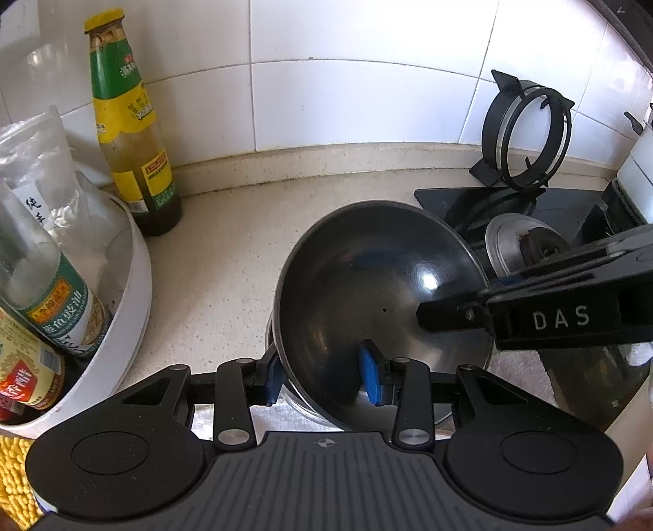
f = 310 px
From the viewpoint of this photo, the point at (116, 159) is 0.232 m away.
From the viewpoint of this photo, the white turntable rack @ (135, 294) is 0.228 m away.
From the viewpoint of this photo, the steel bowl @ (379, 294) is 0.167 m away.
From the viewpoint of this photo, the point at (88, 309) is 0.188 m away.
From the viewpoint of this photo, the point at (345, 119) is 0.366 m away.
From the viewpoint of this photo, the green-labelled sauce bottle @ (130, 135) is 0.222 m away.
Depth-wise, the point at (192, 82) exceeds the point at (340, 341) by 0.113 m.
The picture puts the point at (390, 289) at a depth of 0.168 m.
